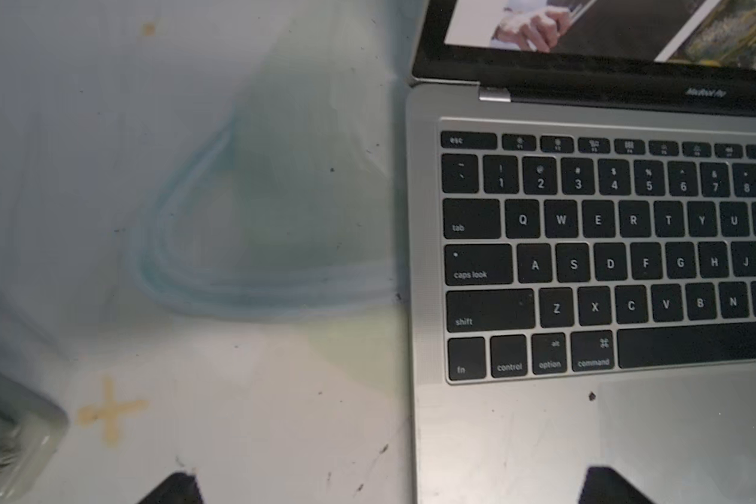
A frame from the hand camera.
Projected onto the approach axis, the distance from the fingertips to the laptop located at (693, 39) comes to 115 millimeters.
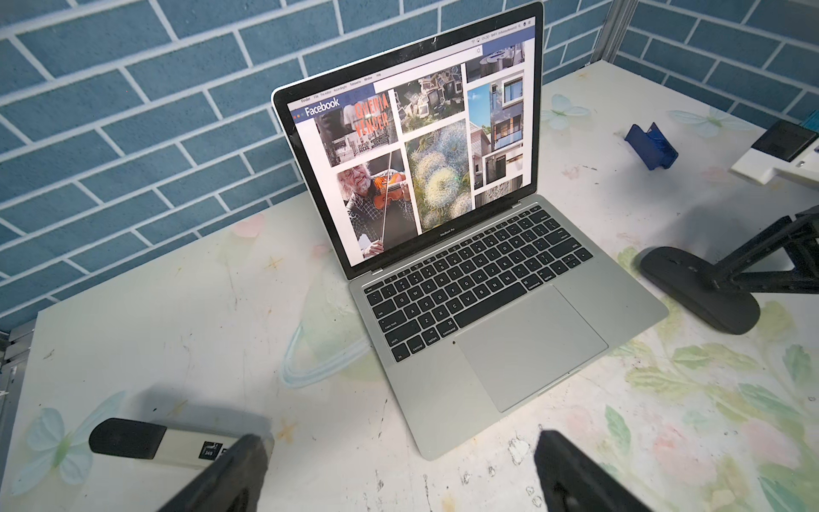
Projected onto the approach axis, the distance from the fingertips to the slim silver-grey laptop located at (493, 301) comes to 229 millimeters.
